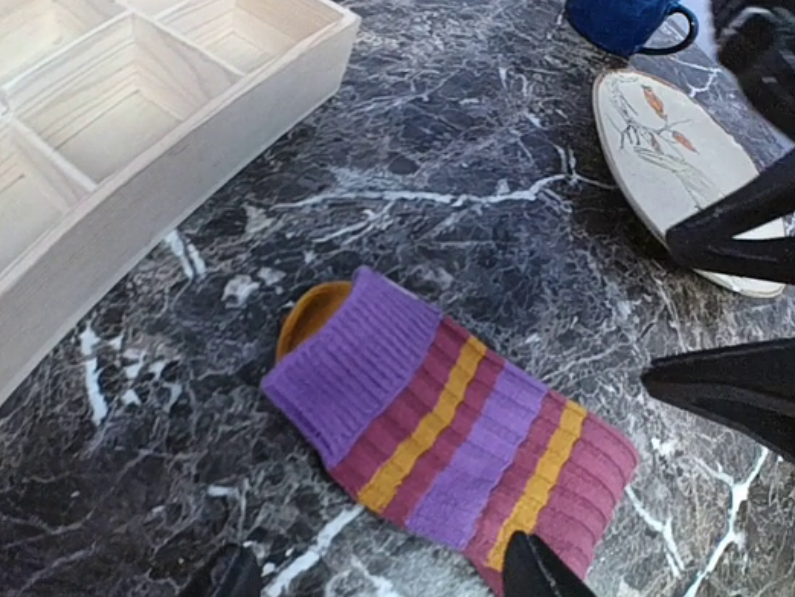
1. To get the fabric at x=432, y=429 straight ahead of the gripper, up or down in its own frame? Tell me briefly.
You'd move down.
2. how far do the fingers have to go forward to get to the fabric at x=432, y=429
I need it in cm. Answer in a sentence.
The remaining forward travel before the fingers are even with the fabric at x=432, y=429 is 9.3 centimeters.
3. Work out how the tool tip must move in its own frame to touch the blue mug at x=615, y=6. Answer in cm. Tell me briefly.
You'd move 20.5 centimeters right, 15.3 centimeters up and 36.9 centimeters forward.
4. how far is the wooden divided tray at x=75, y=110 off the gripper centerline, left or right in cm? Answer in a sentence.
The left-right offset of the wooden divided tray at x=75, y=110 with respect to the end effector is 14.2 centimeters left.
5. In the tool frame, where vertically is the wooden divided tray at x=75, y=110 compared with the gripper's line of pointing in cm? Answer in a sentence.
Viewed through the wrist-mounted camera, the wooden divided tray at x=75, y=110 is displaced vertically from the gripper's boresight by 7.5 centimeters up.
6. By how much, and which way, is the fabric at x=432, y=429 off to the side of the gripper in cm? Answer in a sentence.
Seen from the wrist camera, the fabric at x=432, y=429 is offset from the fingertips by 2.1 centimeters right.
